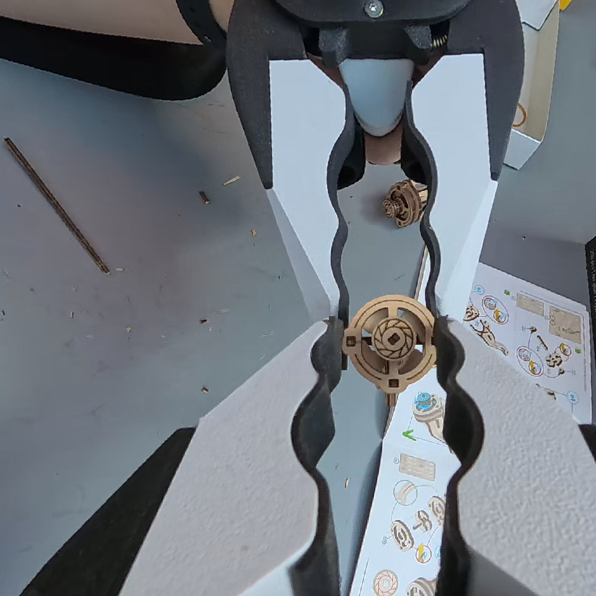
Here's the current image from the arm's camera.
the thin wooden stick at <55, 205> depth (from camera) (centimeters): 33
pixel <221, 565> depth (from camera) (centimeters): 7
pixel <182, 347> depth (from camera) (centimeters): 31
